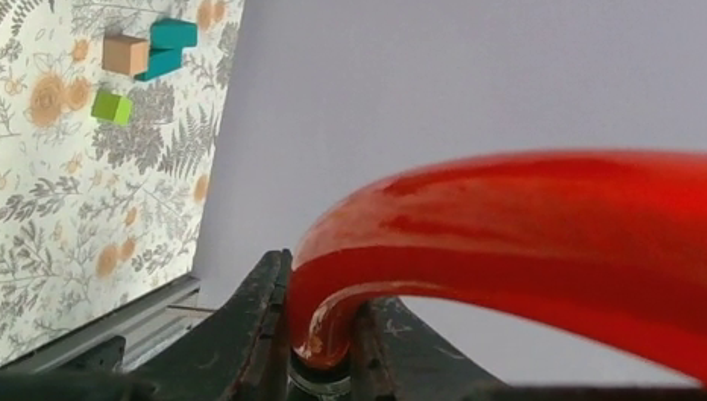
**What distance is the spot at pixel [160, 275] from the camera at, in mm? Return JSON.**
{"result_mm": 830}

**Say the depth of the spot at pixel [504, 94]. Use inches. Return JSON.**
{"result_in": 33.4}

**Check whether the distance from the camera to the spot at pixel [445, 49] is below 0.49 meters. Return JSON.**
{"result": false}

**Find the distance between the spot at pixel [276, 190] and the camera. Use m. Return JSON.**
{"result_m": 0.927}

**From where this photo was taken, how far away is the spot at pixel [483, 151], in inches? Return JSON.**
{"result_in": 34.0}

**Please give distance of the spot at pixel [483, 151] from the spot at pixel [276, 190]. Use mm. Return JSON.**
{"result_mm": 291}

